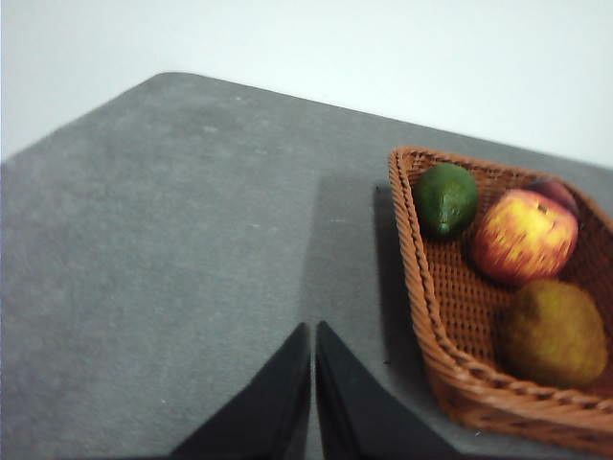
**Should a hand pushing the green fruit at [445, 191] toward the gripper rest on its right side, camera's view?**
yes

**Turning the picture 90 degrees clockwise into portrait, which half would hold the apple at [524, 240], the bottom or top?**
bottom

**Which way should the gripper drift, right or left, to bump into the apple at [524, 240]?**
right

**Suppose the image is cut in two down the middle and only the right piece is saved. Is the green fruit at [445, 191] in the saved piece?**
yes

